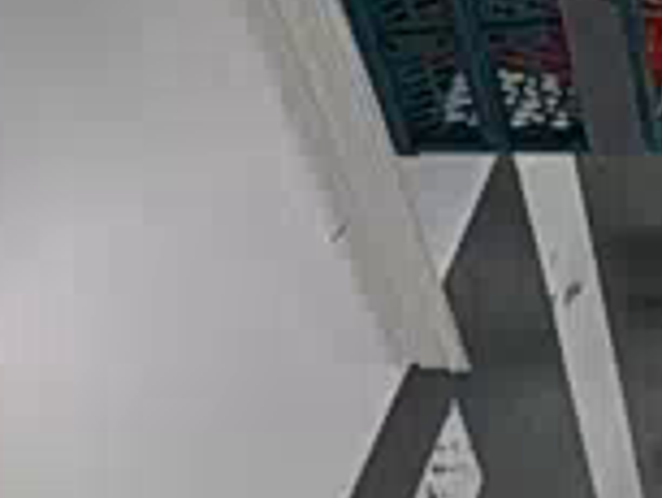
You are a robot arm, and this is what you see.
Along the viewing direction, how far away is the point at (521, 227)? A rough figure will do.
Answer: Around 331 cm.
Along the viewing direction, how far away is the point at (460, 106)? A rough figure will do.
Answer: Around 61 cm.
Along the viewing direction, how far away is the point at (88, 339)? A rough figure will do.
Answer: Around 39 cm.
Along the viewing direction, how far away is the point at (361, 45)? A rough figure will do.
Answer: Around 58 cm.
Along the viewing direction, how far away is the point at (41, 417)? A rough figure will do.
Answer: Around 36 cm.
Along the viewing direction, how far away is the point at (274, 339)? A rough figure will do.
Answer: Around 52 cm.
